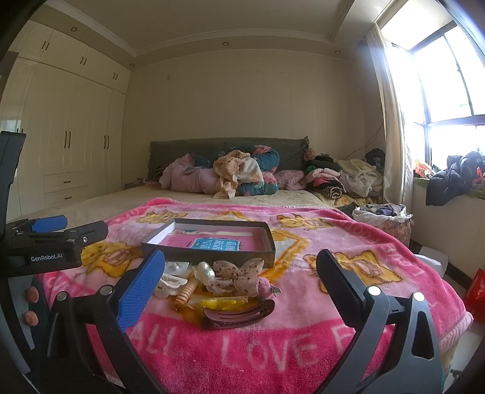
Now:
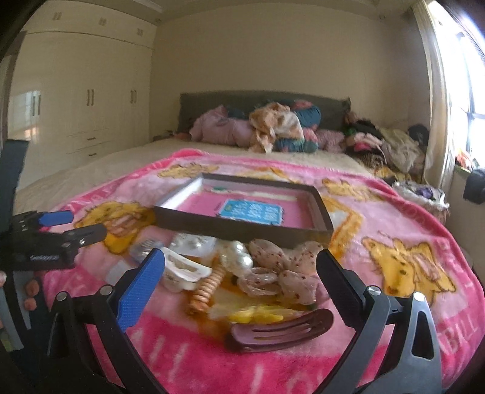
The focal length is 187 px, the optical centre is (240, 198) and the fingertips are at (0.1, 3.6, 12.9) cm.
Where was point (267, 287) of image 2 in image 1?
[226, 288]
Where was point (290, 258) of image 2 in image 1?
[242, 270]
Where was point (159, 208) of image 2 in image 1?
[145, 244]
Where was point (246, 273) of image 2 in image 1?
[211, 280]
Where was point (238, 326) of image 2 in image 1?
[208, 310]
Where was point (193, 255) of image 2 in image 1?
[174, 274]
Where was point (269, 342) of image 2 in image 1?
[231, 321]
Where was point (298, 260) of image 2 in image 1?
[246, 270]
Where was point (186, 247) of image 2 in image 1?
[168, 269]
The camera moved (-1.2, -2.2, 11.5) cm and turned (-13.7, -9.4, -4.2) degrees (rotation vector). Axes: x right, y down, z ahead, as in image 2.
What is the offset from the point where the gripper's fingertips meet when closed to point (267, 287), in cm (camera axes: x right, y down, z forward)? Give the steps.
Same point in image 1: (226, 288)
Lens distortion: small
With the camera's turn undone = (226, 288) rotated by (13.7, 9.4, 4.2) degrees = (252, 238)
Shift in y = 238 - 287 = -49 px
Pixels from centre = 238 - 198 = 40 px
Depth = (focal length × move down - pixels from centre × move ahead) / shift = (187 × (-2.2) - 40 × 11.5) / (-49) = (-411.4 - 460) / (-49) = -871.4 / (-49) = 17.8 cm
Right of the camera ≈ 2.8 cm
Down from the camera ≈ 9.2 cm
From the fingertips = (right, down, depth) - fingertips = (2.8, 9.2, 17.8) - (0.1, 3.6, 12.9) = (2.7, 5.6, 4.9) cm
Between the fingers? no
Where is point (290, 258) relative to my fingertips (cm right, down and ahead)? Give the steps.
Same point in image 1: (242, 270)
Lens distortion: small
With the camera's turn undone = (242, 270) rotated by (13.7, 9.4, 4.2) degrees = (269, 224)
Shift in y = 224 - 258 = -34 px
Pixels from centre = 224 - 198 = 26 px
Depth = (focal length × move down - pixels from centre × move ahead) / shift = (187 × (-2.2) - 26 × 11.5) / (-34) = (-411.4 - 299) / (-34) = -710.4 / (-34) = 20.9 cm
Right of the camera ≈ 6.0 cm
Down from the camera ≈ 7.1 cm
From the fingertips = (right, down, depth) - fingertips = (6.0, 7.1, 20.9) - (0.1, 3.6, 12.9) = (5.9, 3.5, 8.0) cm
Between the fingers? no
